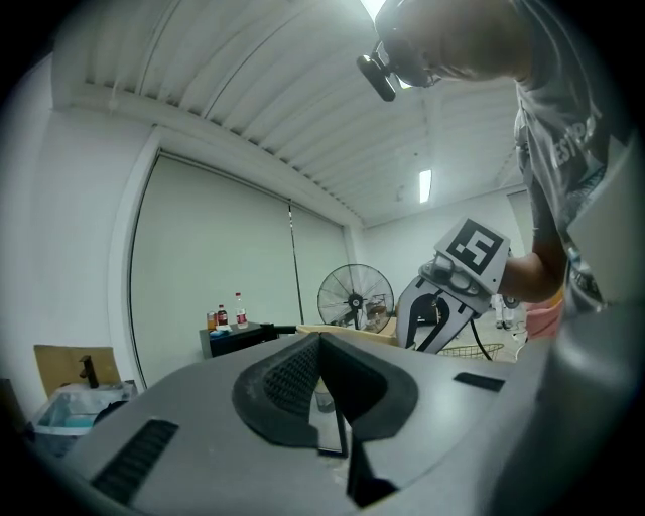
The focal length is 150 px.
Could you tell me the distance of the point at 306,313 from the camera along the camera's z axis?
197.9 centimetres

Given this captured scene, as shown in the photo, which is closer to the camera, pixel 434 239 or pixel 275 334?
pixel 275 334

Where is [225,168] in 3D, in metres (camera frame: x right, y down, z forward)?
(-1.024, -0.950, 1.329)

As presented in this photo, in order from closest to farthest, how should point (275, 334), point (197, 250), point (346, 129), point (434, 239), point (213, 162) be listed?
point (275, 334) < point (197, 250) < point (213, 162) < point (346, 129) < point (434, 239)

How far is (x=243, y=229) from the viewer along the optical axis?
4.866 feet

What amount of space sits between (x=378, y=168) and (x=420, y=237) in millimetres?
1923

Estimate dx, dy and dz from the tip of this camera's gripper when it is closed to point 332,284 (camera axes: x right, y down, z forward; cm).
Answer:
(10.1, 22.1, 139.8)

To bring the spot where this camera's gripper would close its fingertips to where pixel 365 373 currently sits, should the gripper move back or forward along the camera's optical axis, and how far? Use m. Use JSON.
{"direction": "back", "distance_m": 0.053}

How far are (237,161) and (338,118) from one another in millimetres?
1144

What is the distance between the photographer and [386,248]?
3493mm

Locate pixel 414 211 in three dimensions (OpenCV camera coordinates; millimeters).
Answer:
(2210, -1101, 3183)

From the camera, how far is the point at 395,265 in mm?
3306

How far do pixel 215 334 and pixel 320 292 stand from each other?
1.02 metres

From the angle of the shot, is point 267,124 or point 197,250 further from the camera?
point 267,124

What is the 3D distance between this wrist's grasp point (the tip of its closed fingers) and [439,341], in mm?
144

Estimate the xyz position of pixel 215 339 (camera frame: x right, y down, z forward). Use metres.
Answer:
(-0.520, 0.401, 0.604)

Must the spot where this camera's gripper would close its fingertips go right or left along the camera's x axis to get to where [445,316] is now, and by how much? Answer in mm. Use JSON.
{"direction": "right", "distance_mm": 150}

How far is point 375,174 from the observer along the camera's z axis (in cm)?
221.0

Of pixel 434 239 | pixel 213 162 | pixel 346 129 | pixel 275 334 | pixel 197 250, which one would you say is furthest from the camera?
pixel 434 239

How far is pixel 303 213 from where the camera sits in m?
2.43

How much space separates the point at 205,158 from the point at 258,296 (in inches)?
59.26

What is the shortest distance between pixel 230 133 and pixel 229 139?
0.09m

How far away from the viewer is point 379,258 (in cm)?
354.9

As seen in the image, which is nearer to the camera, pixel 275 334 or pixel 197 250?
pixel 275 334

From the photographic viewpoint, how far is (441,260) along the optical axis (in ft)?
0.54

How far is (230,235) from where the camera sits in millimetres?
1348

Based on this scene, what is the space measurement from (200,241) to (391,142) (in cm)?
240.8
